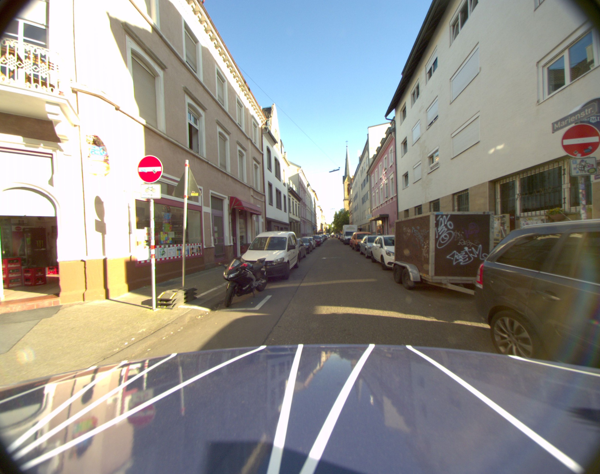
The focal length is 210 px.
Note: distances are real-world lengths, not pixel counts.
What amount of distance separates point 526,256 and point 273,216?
63.5 feet

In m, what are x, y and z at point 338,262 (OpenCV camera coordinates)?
(2.29, 1.43, 12.90)

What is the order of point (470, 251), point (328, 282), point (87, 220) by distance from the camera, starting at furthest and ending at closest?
point (328, 282) → point (87, 220) → point (470, 251)

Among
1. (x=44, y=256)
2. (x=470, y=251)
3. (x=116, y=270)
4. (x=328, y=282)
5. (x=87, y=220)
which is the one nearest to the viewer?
(x=470, y=251)

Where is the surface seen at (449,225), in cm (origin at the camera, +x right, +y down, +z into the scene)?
(336, -31, 478)

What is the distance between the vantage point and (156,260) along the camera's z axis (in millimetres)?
6984

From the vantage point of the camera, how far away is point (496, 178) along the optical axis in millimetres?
7811

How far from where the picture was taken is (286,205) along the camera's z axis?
27241mm

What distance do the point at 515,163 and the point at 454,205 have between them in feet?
12.9

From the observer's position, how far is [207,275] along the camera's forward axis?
9052mm

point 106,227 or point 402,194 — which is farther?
point 402,194

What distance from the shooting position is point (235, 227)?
13.2 metres

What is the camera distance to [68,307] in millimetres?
4907

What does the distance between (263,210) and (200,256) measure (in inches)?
364

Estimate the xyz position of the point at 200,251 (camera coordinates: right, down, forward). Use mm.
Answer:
(-4429, 530, 9306)

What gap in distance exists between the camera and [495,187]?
816 centimetres

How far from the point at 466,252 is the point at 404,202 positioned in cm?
1449

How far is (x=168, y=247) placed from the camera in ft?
24.7

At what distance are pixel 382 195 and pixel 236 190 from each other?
63.5ft

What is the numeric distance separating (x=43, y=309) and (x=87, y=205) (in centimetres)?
246

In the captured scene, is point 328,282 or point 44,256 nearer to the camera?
point 328,282

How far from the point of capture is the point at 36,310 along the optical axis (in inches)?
179

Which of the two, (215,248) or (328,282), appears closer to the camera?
(328,282)
